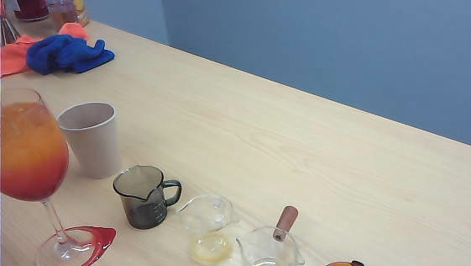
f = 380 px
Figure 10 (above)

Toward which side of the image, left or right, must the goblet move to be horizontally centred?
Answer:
Right
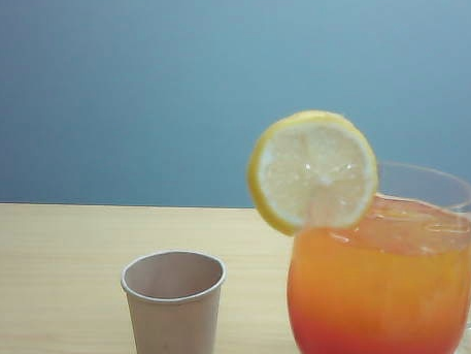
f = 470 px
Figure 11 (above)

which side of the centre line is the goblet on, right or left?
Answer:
Right
